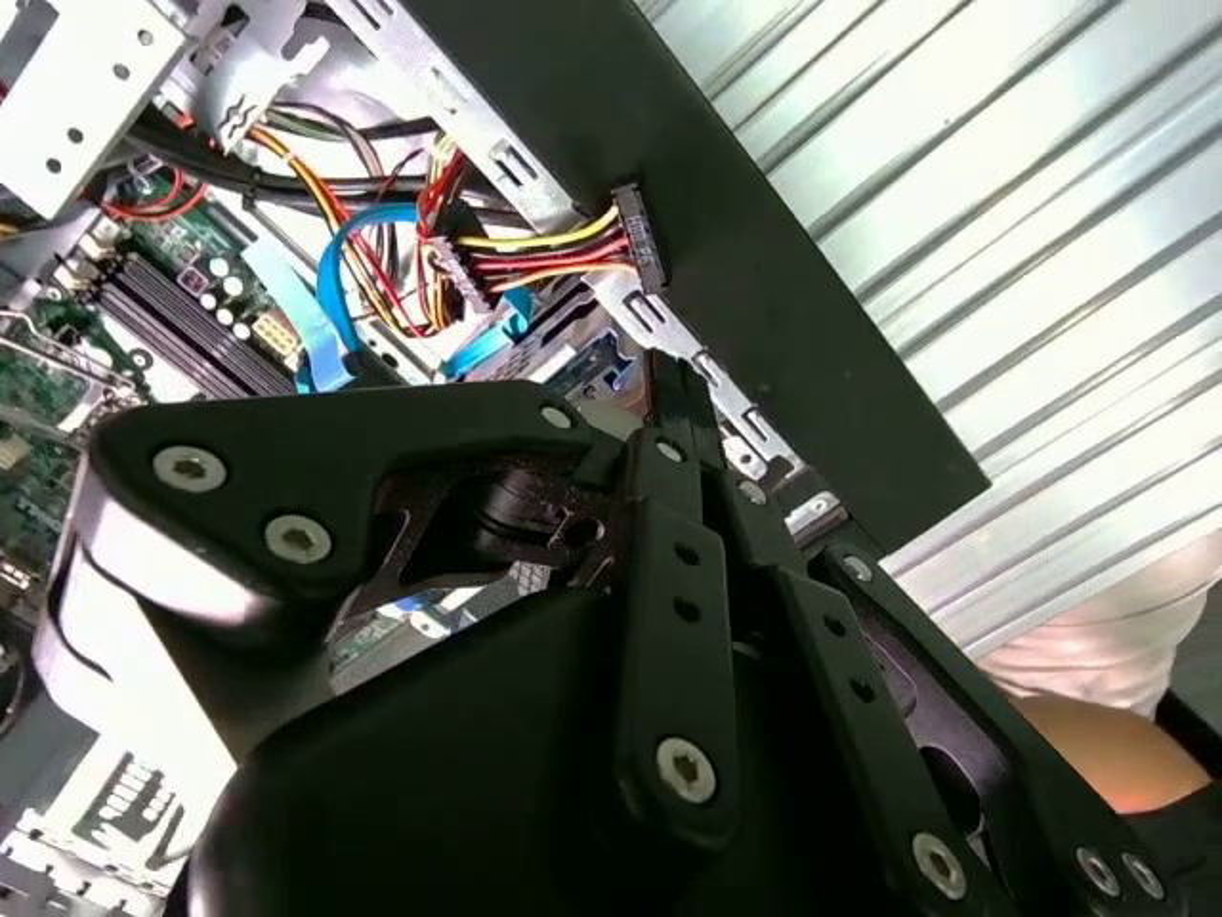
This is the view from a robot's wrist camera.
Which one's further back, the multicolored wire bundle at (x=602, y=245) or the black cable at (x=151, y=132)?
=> the black cable
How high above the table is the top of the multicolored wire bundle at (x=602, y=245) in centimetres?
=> around 18.3 cm
